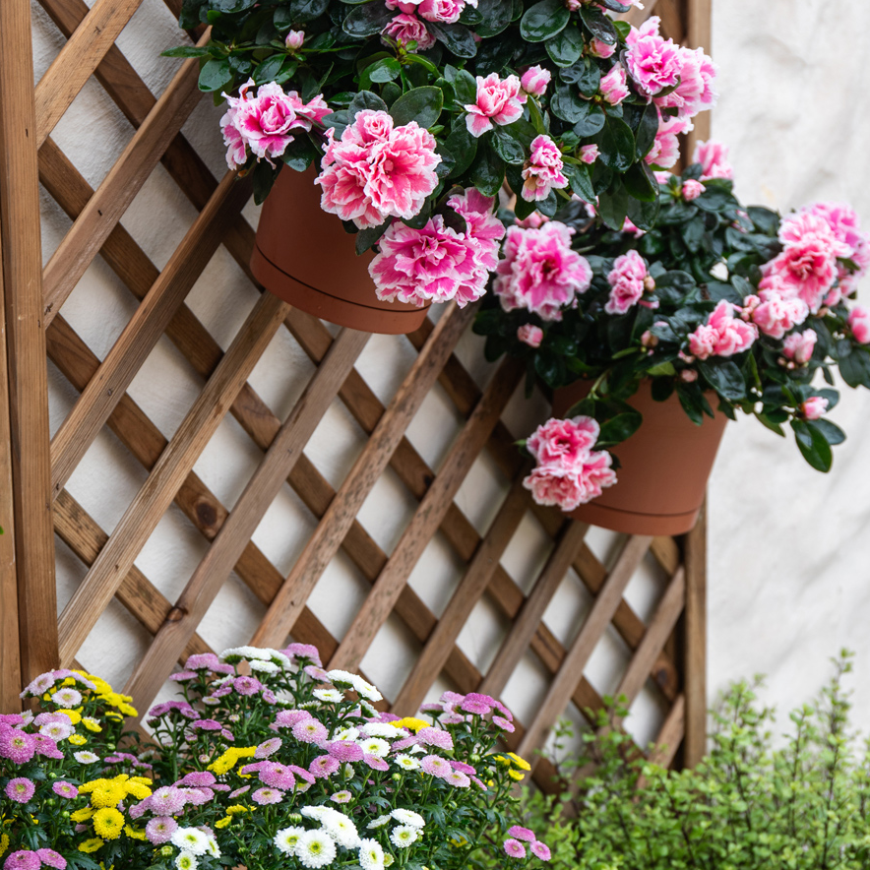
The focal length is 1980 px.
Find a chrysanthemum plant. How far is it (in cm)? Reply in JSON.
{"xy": [233, 852], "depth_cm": 112.0}
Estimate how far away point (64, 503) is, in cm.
130.3
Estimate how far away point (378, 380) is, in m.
1.508
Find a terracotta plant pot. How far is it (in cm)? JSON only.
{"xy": [321, 262], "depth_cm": 128.1}
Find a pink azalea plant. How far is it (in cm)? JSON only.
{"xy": [434, 61], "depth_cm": 121.9}
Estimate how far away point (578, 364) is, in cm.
149.7
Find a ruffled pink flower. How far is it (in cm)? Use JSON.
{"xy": [378, 170], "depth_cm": 114.9}
